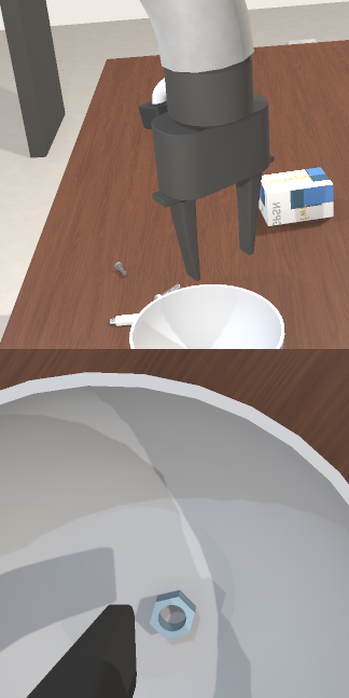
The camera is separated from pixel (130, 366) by 23.4 centimeters.
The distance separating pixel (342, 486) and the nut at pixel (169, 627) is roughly 9.1 centimeters.
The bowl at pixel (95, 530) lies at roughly 24.3 centimeters from the camera.
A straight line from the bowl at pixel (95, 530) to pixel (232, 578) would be 4.6 centimeters long.
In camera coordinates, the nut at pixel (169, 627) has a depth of 24.5 centimeters.
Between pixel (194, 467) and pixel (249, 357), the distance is 3.8 centimeters.
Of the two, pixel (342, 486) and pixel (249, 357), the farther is pixel (249, 357).
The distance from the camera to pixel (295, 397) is 23.2 centimeters.
